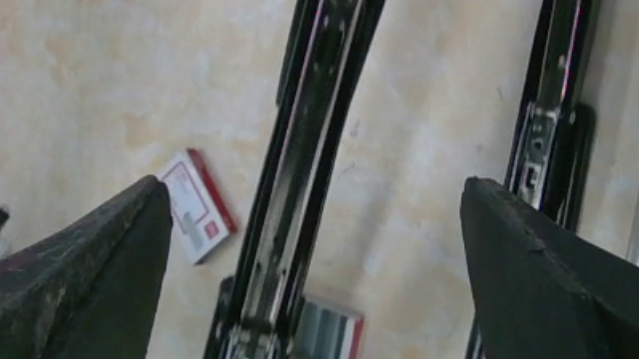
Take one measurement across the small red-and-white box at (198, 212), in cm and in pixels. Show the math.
Actual size ~ 6.6 cm
Edges: (172, 160), (214, 245)
Size in pixels = sqrt((214 - 172)**2 + (245 - 160)**2) = 95 px
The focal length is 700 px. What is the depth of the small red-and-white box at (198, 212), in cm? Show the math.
Depth = focal length * actual size / size in pixels = 700 * 6.6 / 95 = 48.6 cm
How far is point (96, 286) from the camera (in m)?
0.100
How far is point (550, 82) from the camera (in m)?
0.330
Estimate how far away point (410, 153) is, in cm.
39.5
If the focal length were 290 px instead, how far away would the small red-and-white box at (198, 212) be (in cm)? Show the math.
Depth = focal length * actual size / size in pixels = 290 * 6.6 / 95 = 20.1 cm
